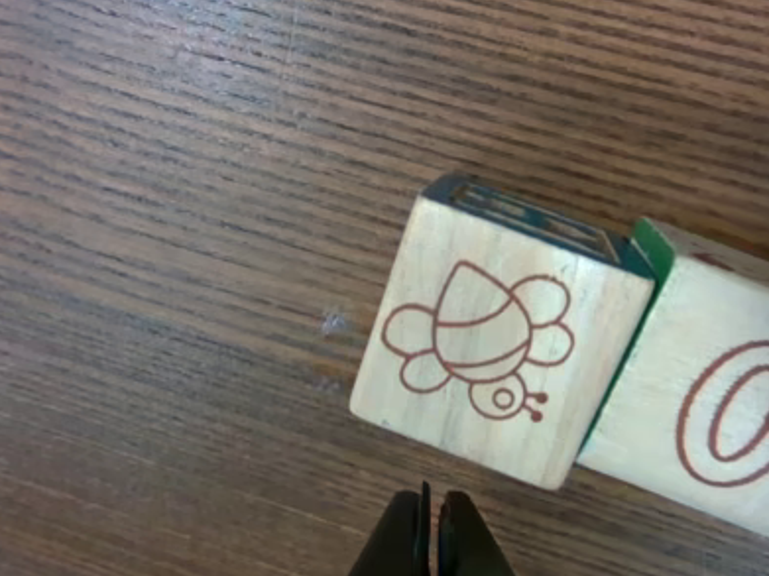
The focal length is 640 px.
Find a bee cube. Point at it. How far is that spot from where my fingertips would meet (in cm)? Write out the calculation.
Where the fingertips would meet: at (431, 521), depth ≈ 9.5 cm
Bee cube: at (488, 339), depth ≈ 7.7 cm
Forward = object depth - fingertip depth = 7.7 - 9.5 = -1.8 cm
Right of the fingertips ≈ 0.7 cm
Down from the fingertips ≈ -2.9 cm
Total distance = sqrt(forward^2 + right^2 + down^2) = sqrt((-1.8)^2 + 0.7^2 + (-2.9)^2) = 3.5 cm
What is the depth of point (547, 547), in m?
0.118
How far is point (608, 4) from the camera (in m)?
0.093
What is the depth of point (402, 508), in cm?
8.5
